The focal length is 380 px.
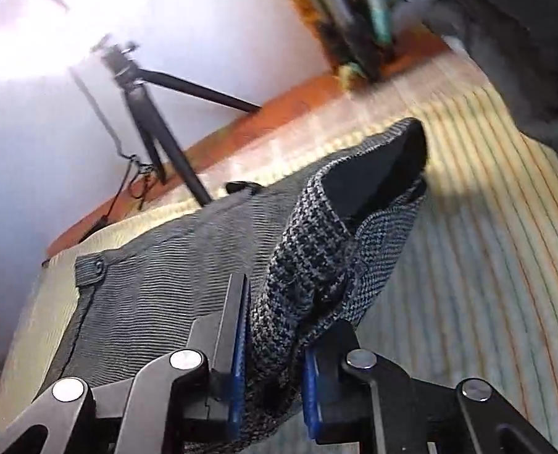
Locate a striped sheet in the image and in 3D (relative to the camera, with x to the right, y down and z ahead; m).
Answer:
(541, 325), at (0.125, 0.050, 0.147)

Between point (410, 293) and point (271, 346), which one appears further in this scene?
point (410, 293)

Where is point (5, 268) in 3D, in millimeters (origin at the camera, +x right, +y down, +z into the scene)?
(-621, 111, 711)

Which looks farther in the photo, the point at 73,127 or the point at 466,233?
the point at 73,127

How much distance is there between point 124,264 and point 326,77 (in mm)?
294

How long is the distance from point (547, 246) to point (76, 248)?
565 millimetres

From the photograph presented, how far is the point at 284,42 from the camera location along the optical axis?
387 mm

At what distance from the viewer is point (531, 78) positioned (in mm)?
168

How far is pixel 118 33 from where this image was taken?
0.360 m

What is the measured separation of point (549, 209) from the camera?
6.86 inches

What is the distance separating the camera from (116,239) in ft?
1.460

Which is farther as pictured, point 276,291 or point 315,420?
point 276,291

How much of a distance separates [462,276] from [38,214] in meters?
0.655

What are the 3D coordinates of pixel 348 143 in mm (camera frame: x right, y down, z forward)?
(58, -68, 308)

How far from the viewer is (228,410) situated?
0.071m

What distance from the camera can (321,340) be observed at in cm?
9.1

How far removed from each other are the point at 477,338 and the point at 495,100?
6.92 inches

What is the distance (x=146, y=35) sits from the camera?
0.369 m
